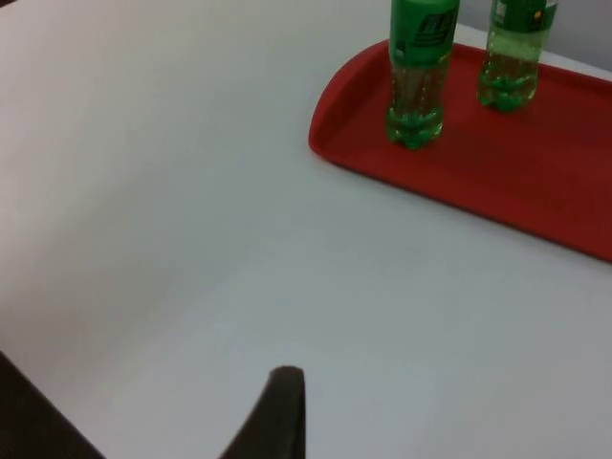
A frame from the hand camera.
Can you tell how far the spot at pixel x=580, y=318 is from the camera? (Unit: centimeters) 46.1
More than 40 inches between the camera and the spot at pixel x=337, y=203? no
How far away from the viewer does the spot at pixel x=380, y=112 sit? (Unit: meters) 0.648
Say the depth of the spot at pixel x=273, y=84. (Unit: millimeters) 702
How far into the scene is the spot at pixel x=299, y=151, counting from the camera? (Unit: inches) 24.2
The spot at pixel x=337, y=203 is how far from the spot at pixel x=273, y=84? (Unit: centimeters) 21.9
